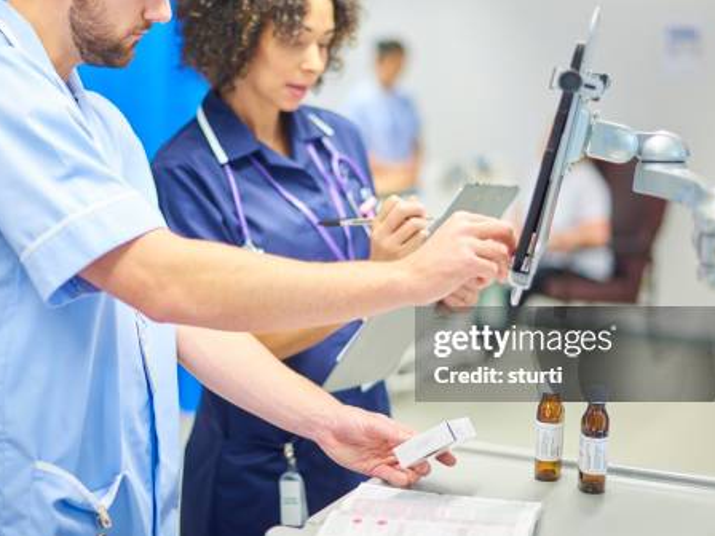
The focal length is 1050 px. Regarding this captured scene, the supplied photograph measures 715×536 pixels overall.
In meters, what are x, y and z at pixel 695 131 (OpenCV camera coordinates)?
(1.84, -0.74, 5.79)

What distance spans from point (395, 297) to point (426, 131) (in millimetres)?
5290

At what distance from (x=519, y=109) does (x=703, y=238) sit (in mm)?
5323

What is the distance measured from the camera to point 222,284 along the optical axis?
47.0 inches

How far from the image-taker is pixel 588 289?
5.46 metres

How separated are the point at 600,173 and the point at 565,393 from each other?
13.7 ft

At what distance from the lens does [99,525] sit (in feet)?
4.40

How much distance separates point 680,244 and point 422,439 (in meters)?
4.77

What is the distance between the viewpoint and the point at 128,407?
4.52 feet

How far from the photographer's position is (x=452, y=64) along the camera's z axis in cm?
644

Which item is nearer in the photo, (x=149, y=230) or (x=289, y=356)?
(x=149, y=230)

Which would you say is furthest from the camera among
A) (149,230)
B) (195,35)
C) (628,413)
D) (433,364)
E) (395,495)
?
(628,413)

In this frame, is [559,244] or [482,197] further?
[559,244]

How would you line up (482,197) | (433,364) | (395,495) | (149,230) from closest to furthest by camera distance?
1. (149,230)
2. (395,495)
3. (482,197)
4. (433,364)

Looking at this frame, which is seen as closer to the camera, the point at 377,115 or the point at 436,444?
the point at 436,444

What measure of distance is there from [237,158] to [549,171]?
79cm

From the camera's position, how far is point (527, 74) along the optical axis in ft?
20.6

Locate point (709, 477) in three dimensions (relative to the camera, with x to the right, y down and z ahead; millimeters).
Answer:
(518, 309, 1577)

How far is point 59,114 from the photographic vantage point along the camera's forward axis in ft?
3.96

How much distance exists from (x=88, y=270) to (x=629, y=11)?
520cm

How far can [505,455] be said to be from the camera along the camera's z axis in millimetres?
1671

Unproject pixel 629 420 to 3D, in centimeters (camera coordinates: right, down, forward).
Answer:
(109, 61, 427)

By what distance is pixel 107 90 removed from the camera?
3.82 m
